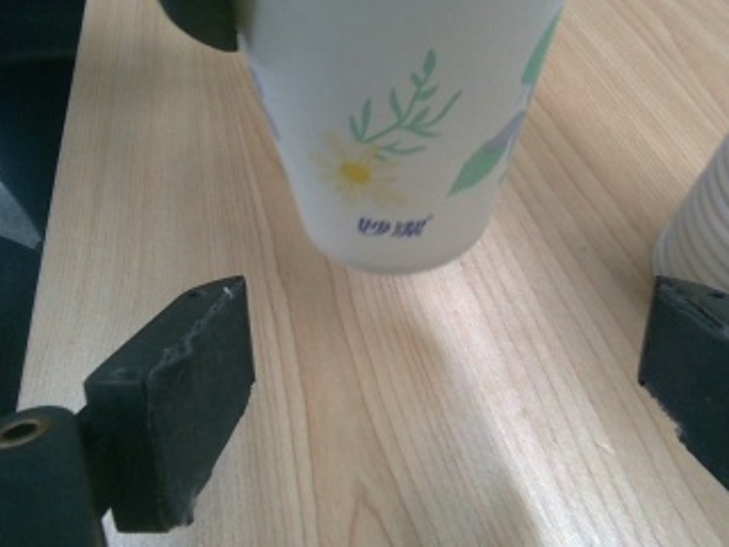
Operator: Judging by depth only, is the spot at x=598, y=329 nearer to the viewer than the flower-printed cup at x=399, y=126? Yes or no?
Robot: No.
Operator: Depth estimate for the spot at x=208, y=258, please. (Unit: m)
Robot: About 0.20 m.
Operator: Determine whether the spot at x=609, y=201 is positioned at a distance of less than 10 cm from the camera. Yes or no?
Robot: No.
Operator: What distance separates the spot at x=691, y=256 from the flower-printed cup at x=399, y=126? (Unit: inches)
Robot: 5 in
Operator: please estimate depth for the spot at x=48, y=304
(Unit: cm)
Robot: Looks like 19 cm.
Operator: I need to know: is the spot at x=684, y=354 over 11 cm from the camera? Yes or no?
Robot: No.
